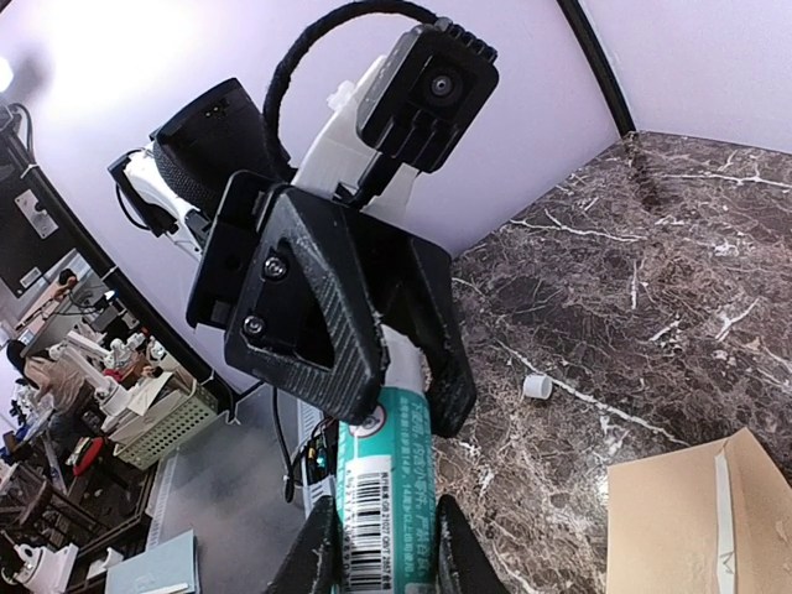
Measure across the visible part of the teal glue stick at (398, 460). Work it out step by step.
Physical size: about 2.2 cm
Endpoints: (338, 460), (432, 460)
Apparent size = 432 - 338 = 94 px
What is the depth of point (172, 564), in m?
0.48
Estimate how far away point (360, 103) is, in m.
0.15
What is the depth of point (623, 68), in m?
0.67
